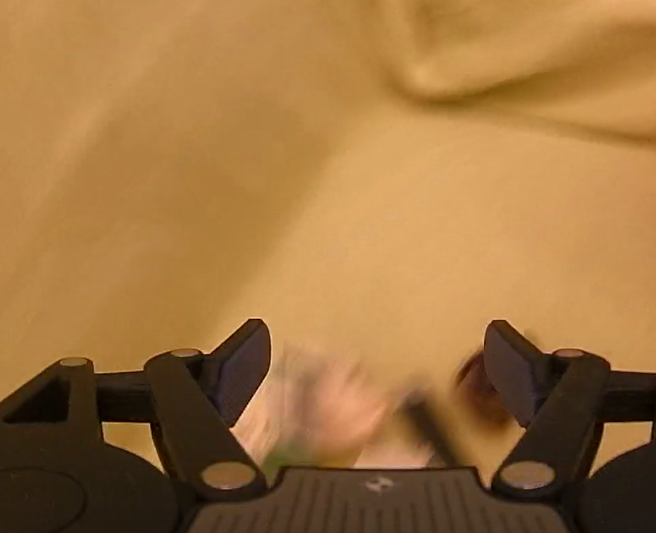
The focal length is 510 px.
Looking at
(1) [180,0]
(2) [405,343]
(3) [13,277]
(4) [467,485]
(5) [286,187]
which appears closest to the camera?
(4) [467,485]

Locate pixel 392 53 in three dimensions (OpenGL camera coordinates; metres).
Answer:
(0.065, 0.223, -0.505)

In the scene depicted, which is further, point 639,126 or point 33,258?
point 639,126

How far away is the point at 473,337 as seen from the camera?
34.2 centimetres

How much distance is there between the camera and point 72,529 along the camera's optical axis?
0.169 ft

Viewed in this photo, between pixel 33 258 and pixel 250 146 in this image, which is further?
pixel 250 146

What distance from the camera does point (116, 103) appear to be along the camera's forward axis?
0.261 meters

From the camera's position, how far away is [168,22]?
0.279 metres

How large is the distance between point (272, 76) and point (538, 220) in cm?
24.9

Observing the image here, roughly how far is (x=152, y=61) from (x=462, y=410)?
11.03 inches

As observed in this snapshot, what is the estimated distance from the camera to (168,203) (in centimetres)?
31.3

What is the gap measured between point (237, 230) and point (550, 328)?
0.237 meters

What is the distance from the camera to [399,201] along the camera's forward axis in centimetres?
45.4

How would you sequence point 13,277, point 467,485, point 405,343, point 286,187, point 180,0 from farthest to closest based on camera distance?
point 286,187 > point 405,343 > point 180,0 > point 13,277 > point 467,485

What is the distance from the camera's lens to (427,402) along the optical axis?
12.32 inches

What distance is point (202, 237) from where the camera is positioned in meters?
0.349

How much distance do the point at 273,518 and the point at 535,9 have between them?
0.497 meters

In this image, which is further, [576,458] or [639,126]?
[639,126]

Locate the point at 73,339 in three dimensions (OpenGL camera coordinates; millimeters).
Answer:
(-142, -43, -262)

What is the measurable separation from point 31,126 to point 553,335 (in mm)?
340

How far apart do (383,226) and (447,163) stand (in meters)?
0.104

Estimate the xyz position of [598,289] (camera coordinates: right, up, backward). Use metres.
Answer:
(0.199, -0.021, -0.345)

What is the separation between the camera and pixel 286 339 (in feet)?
1.222
